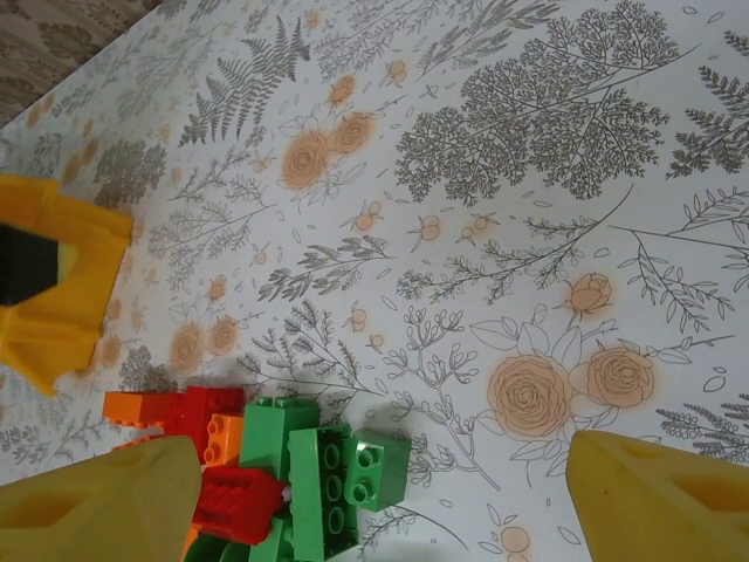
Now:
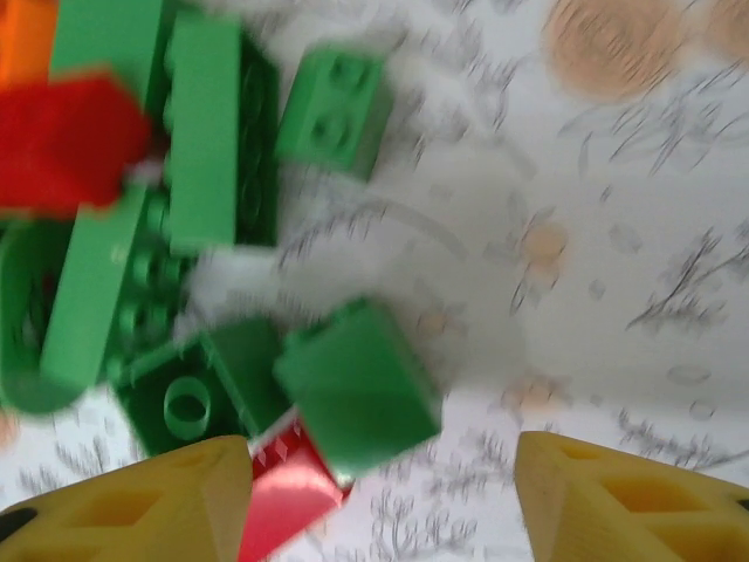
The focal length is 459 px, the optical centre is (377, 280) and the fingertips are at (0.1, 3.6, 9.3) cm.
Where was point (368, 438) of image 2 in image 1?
out of view
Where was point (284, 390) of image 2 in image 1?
out of view
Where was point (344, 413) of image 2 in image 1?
out of view
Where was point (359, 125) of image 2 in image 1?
[376, 486]
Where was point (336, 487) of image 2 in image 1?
out of view
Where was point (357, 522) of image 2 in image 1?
out of view
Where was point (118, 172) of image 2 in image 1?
[269, 520]
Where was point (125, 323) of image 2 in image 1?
out of view
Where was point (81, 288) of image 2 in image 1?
out of view
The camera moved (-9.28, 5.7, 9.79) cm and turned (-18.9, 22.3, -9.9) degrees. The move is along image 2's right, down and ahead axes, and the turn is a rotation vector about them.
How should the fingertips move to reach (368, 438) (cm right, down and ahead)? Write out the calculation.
In image 1: out of view, so can't triangulate
Depth by eye ≈ 12.0 cm
Right of the camera = (x - centre x) · depth / focal length = (368 - 377) · 12.0 / 459 = -0.2 cm
Down from the camera = (y - centre y) · depth / focal length = (438 - 280) · 12.0 / 459 = 4.1 cm
Offset = (right, down, depth) - fingertips = (-0.2, 4.1, 12.0) - (0.1, 3.6, 9.3) = (-0.3, 0.5, 2.7) cm
Is that point where the fingertips would close? no
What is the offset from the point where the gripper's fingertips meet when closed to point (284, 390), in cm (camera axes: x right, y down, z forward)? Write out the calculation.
In image 1: out of view, so can't triangulate
Depth by eye ≈ 13.5 cm
Right of the camera = (x - centre x) · depth / focal length = (284 - 377) · 13.5 / 459 = -2.7 cm
Down from the camera = (y - centre y) · depth / focal length = (390 - 280) · 13.5 / 459 = 3.2 cm
Offset = (right, down, depth) - fingertips = (-2.7, 3.2, 13.5) - (0.1, 3.6, 9.3) = (-2.8, -0.4, 4.2) cm
Is that point where the fingertips would close? no
